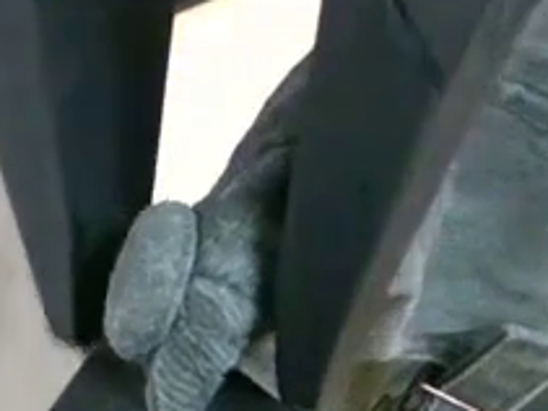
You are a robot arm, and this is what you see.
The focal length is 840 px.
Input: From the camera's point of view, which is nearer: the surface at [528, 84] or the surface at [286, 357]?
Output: the surface at [286, 357]
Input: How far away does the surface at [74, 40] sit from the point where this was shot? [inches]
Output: 3.6 inches
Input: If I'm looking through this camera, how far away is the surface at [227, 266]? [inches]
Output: 3.5 inches
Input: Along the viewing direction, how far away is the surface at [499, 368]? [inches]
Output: 5.6 inches
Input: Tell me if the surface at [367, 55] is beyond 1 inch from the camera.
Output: yes
